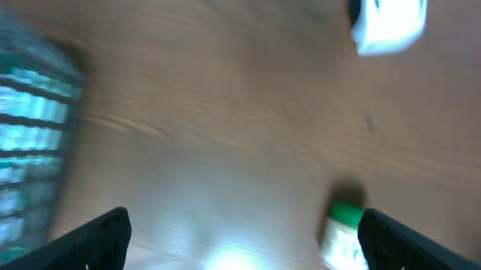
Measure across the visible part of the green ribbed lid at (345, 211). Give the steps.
Actual size ≈ 2.8 cm
Edges: (342, 223), (348, 205)
Size in pixels = √((348 − 342)² + (223 − 205)²) = 19 px
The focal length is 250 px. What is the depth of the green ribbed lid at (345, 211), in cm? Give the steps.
Distance = focal length × actual size ÷ size in pixels = 250 × 2.8 ÷ 19 = 36.8 cm
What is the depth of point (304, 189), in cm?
39.2
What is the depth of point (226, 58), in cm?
40.1
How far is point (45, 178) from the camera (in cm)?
34.4
